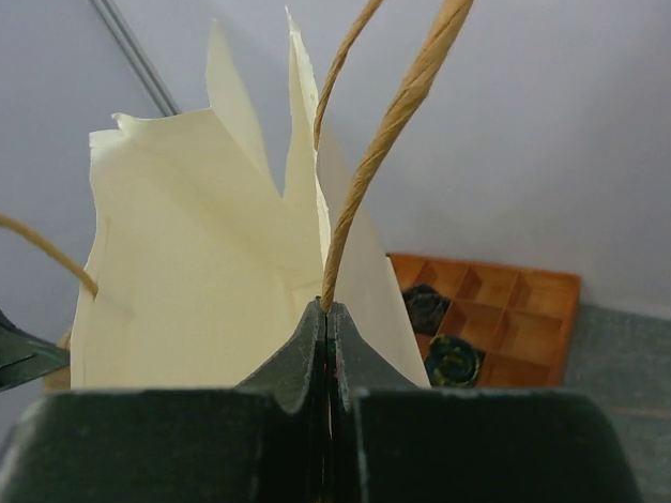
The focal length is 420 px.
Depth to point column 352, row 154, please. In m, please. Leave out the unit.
0.741
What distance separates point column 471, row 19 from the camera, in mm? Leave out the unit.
486
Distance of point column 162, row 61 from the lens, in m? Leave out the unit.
0.849
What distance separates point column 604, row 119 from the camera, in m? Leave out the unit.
0.476
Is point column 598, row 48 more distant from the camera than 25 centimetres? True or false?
true
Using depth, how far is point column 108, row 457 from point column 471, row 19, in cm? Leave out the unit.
56.5
